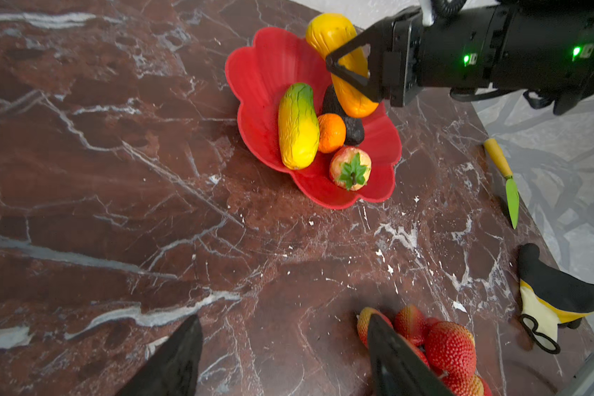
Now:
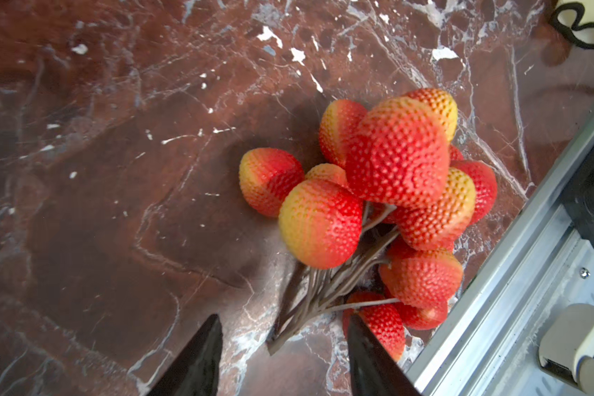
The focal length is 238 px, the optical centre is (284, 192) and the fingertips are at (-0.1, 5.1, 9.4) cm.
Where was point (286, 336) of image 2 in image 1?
out of view
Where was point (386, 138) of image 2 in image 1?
[453, 338]
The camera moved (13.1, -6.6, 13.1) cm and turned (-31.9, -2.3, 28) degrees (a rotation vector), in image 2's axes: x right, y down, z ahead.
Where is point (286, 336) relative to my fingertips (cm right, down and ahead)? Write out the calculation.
Same point in image 1: out of view, so can't triangulate
Depth by eye: about 14.4 cm
Right of the camera: about 0.1 cm
Down from the camera: about 8.1 cm
Offset = (right, down, depth) - fingertips = (0.1, 8.1, 14.4) - (-0.1, 5.1, 9.4) = (0.2, 3.0, 5.0) cm
Between the fingers? no
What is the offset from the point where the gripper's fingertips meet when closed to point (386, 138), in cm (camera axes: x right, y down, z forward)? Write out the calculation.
Same point in image 1: (453, 338)
Lens distortion: small
Corrected for the turn = (453, 338) rotated by (31.9, 2.3, -28) degrees = (471, 107)
Shift in x = 471 - 386 = 85 px
Pixels from centre = 471 - 284 = 187 px
Depth = (focal length * move right - pixels from centre * move ahead) / shift = (238 * 13.1 - 187 * 13.1) / 85 = (3117.8 - 2449.7) / 85 = 668.1 / 85 = 7.9 cm
Right of the camera = (x - centre x) * depth / focal length = (386 - 284) * 7.9 / 238 = 3.4 cm
Down from the camera = (y - centre y) * depth / focal length = (138 - 192) * 7.9 / 238 = -1.8 cm
Offset = (right, down, depth) - fingertips = (3.4, -1.8, 7.9) - (-0.1, 5.1, 9.4) = (3.5, -6.9, -1.5) cm
Between the fingers? no
